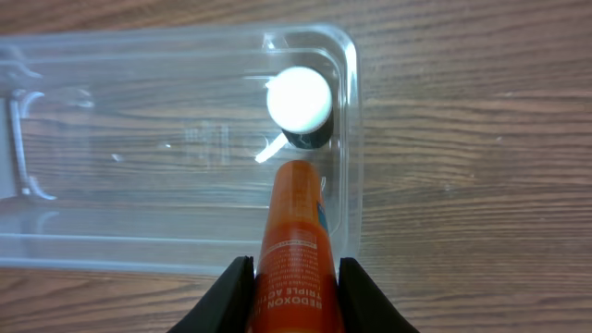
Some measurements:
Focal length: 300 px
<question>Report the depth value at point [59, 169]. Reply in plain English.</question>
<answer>Looks like 280 millimetres.</answer>
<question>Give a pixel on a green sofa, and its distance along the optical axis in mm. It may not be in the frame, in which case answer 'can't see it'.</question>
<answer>can't see it</answer>
